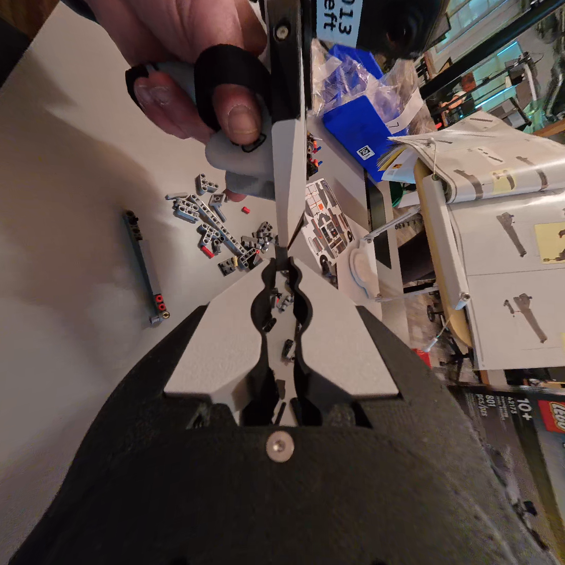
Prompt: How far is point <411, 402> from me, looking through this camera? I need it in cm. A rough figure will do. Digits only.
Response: 6

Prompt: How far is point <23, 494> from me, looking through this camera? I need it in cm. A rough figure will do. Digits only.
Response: 14

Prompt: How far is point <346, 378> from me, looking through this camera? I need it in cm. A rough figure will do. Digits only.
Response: 7

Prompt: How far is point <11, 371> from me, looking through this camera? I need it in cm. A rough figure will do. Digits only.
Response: 15

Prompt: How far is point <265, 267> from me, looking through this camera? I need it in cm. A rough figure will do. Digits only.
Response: 12

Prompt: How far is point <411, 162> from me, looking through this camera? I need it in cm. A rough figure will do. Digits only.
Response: 49

